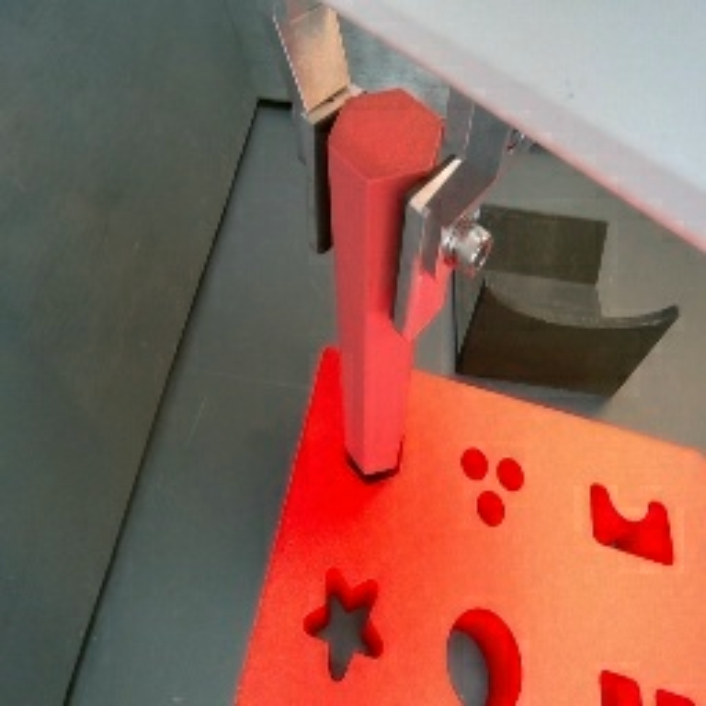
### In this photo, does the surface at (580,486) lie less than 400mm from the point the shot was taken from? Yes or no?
yes

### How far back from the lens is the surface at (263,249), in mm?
approx. 372mm

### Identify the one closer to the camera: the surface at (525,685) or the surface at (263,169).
the surface at (525,685)

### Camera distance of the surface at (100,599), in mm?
approx. 251mm

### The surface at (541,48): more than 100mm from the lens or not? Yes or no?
no

